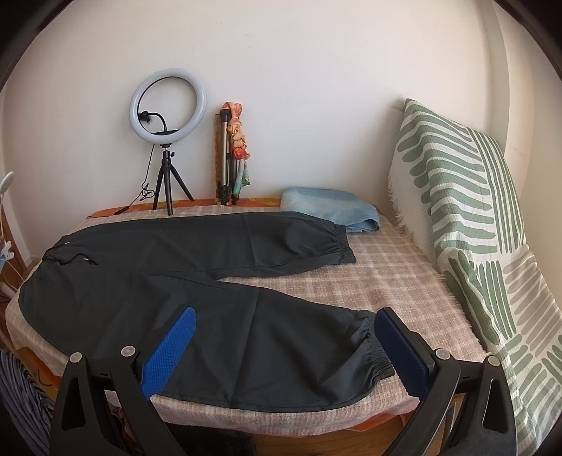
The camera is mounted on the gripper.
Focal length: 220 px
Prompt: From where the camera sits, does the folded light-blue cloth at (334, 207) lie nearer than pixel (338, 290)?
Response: Nope.

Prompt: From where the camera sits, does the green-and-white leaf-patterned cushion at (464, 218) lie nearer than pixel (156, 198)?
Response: Yep.

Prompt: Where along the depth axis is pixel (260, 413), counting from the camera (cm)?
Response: Depth: 19.6 cm.

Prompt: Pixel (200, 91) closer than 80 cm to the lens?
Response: Yep.

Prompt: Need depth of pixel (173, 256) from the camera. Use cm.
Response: The camera is 42.5 cm from pixel (173, 256).

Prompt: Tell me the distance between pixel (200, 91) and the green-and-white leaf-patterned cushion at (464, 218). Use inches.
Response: It comes to 32.9 in.

